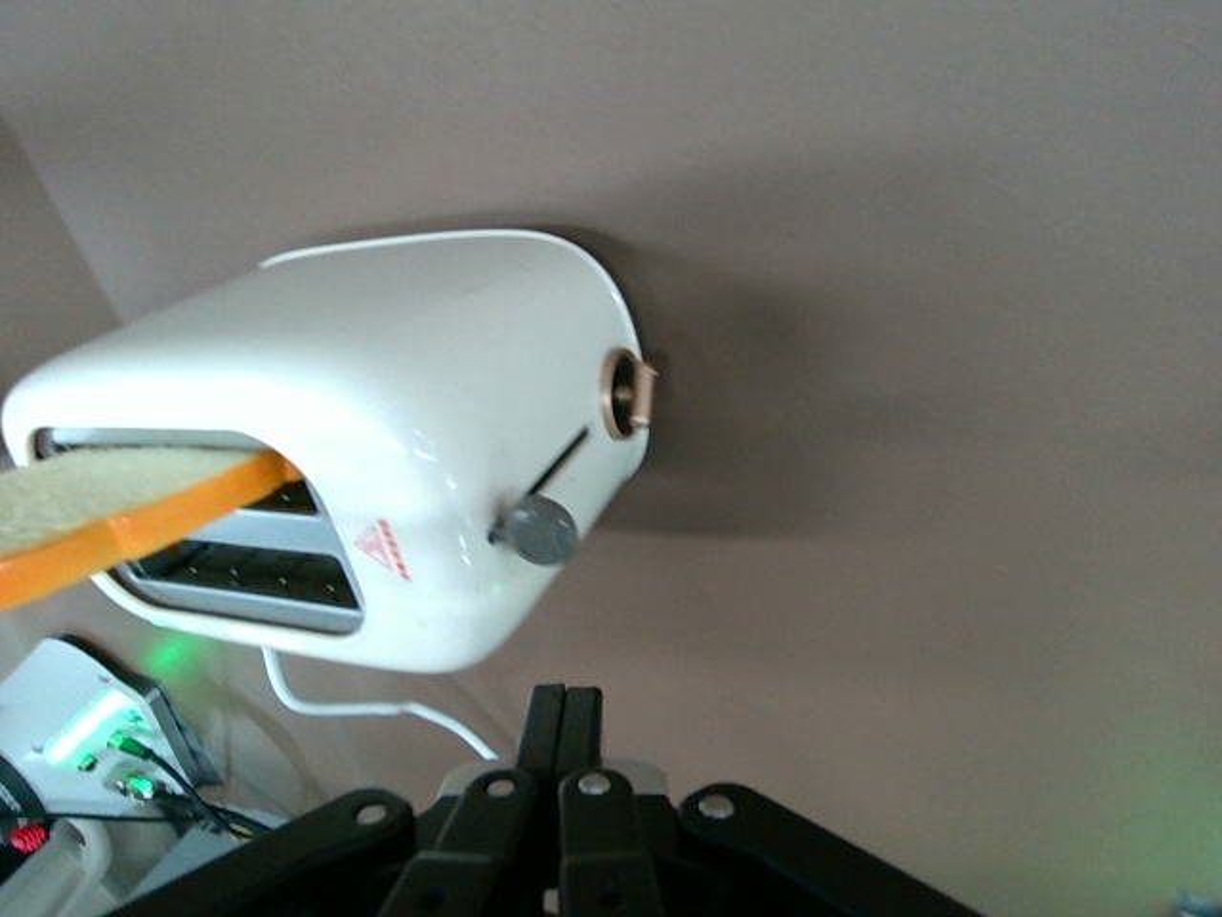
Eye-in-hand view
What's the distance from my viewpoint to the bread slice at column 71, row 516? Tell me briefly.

The bread slice at column 71, row 516 lies at roughly 0.199 meters from the camera.

